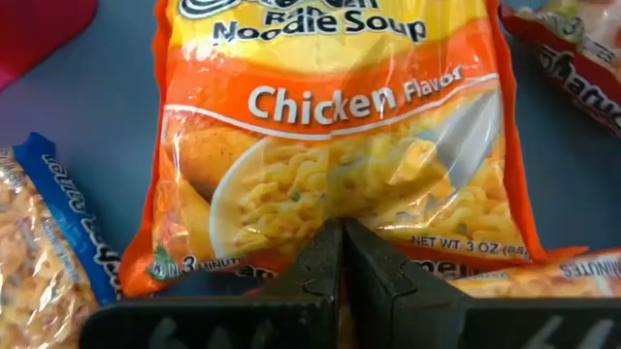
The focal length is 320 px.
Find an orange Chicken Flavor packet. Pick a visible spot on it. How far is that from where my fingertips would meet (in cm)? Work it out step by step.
Where the fingertips would meet: pixel (342, 232), depth ~ 11.0 cm
Orange Chicken Flavor packet: pixel (337, 110), depth ~ 9.7 cm
Forward = object depth - fingertip depth = 9.7 - 11.0 = -1.3 cm
Right of the fingertips ~ -0.3 cm
Down from the fingertips ~ -4.0 cm
Distance = sqrt(forward**2 + right**2 + down**2) = sqrt((-1.3)**2 + (-0.3)**2 + (-4.0)**2) = 4.2 cm
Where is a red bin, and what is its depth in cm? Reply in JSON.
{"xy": [40, 22], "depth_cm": 15.3}
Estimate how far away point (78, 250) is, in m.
0.11
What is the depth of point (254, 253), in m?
0.10
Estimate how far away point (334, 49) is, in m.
0.10
